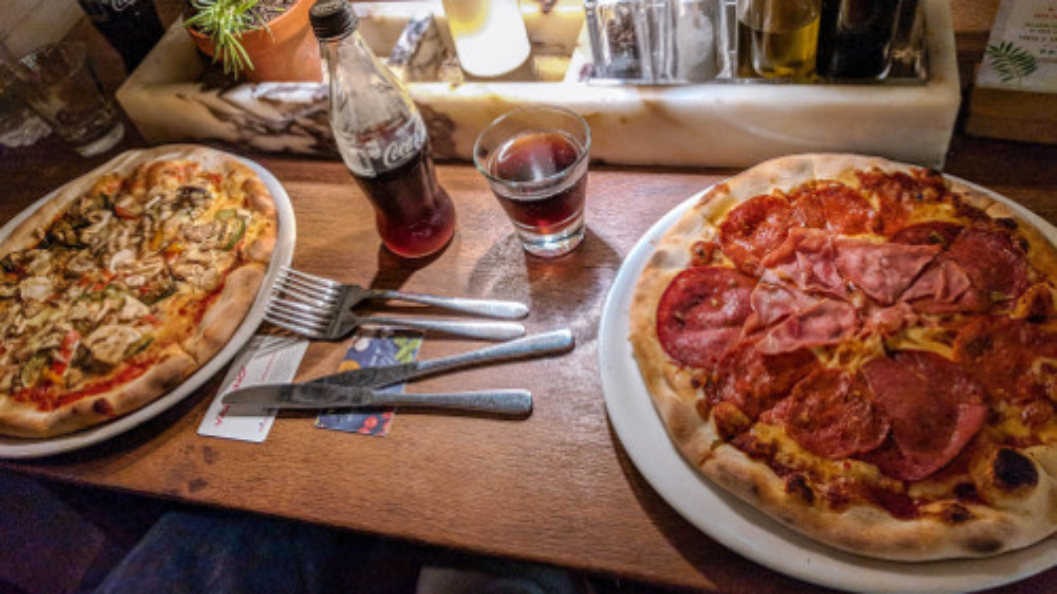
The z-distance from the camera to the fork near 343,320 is 0.668 meters.
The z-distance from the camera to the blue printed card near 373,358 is 0.652 meters.
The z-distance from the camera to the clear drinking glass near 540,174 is 0.659 meters.
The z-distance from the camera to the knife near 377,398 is 0.619 meters.
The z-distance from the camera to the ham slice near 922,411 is 0.540 meters.
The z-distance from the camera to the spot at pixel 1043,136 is 0.652 meters.
